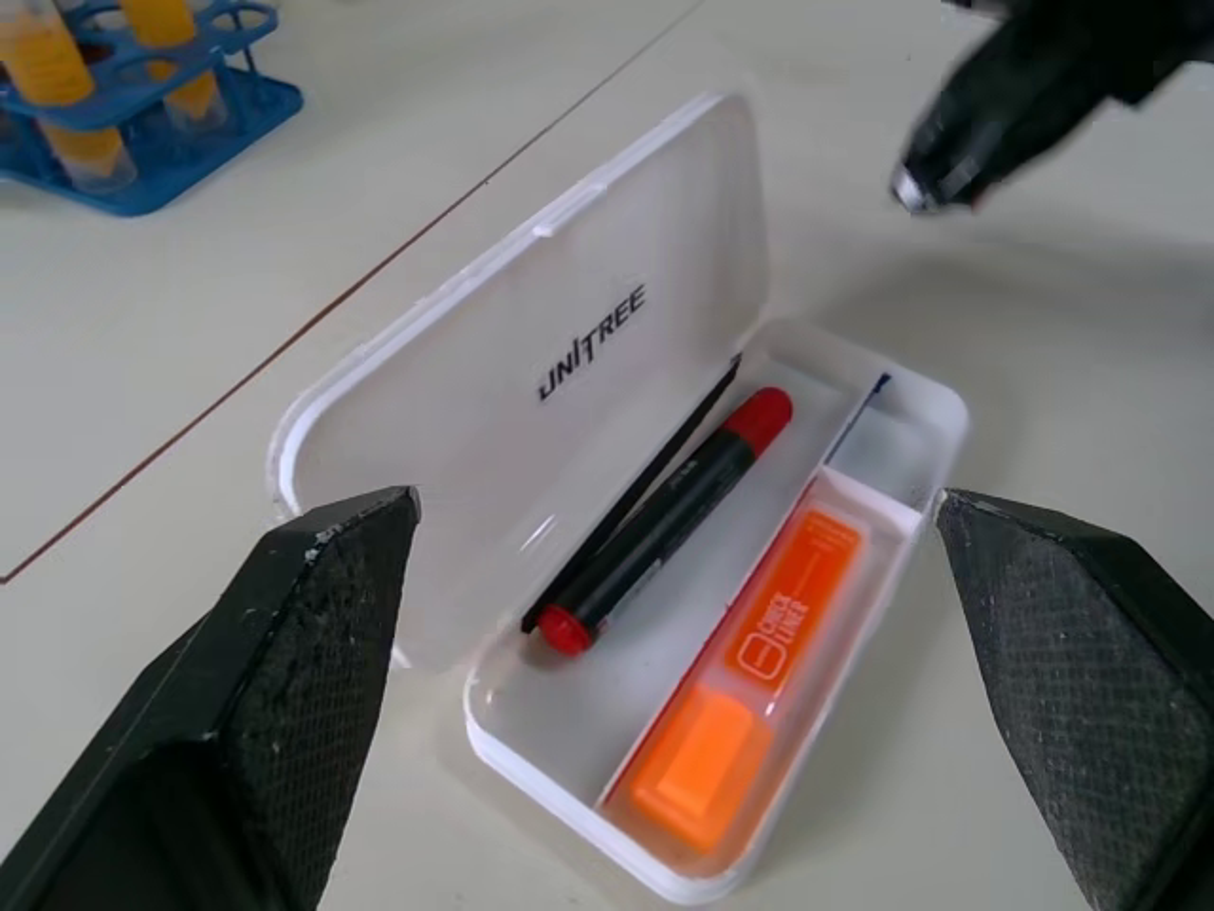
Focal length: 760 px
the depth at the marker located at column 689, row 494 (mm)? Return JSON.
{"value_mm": 243}
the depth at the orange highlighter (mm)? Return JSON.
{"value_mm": 190}
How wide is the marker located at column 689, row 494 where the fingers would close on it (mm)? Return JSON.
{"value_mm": 17}
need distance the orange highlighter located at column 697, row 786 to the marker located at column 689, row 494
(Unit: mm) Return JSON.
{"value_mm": 89}
